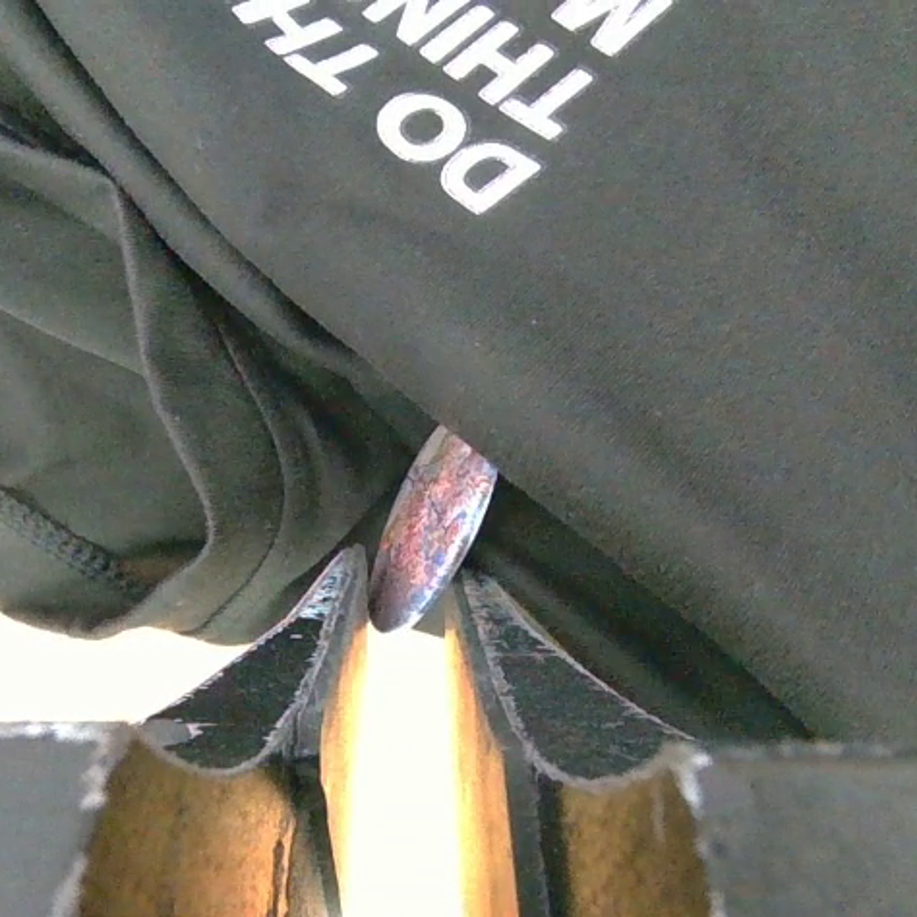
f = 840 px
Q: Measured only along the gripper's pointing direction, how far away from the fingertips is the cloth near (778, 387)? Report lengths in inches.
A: 0.3 inches
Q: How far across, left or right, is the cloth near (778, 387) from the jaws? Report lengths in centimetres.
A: Right by 5.6 centimetres
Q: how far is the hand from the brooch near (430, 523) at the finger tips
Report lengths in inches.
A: 0.6 inches
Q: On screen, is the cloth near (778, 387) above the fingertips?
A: Yes
